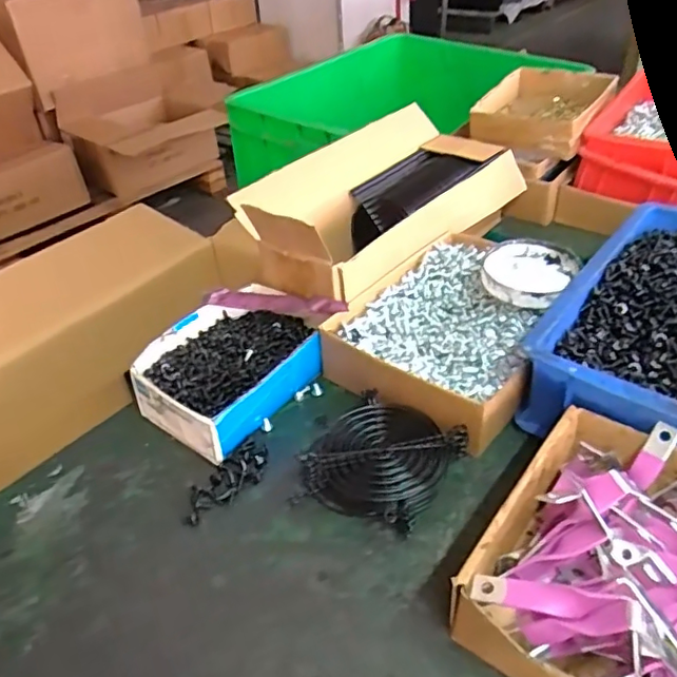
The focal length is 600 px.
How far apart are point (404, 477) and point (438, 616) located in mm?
92

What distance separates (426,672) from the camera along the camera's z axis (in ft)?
1.139

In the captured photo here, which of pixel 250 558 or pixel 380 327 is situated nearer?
pixel 250 558

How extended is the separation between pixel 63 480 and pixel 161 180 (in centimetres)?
207.9

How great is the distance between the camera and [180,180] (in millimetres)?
2423

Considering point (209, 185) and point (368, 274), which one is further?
point (209, 185)

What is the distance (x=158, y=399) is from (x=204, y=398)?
39mm

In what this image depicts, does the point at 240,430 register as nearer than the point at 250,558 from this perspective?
No

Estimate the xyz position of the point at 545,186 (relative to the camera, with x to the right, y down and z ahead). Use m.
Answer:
(0.249, -0.183, 0.727)

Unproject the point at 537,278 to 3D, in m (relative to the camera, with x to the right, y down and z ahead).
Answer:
(0.183, -0.055, 0.556)

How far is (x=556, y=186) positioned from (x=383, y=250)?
0.975 ft

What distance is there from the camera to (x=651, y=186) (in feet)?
2.200

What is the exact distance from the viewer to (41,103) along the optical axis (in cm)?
222.0

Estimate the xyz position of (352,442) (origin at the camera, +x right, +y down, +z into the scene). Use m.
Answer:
(0.010, 0.076, 0.442)

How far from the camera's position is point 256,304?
0.549m

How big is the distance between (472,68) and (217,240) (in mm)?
762

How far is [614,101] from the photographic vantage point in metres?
0.736

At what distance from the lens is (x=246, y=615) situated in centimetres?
38.0

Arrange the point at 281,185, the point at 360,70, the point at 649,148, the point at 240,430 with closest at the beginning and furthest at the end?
the point at 240,430
the point at 281,185
the point at 649,148
the point at 360,70

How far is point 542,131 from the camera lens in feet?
2.317

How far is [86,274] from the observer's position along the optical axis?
896 millimetres

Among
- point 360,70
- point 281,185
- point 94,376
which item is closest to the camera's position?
point 281,185

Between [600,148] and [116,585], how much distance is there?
2.161 feet
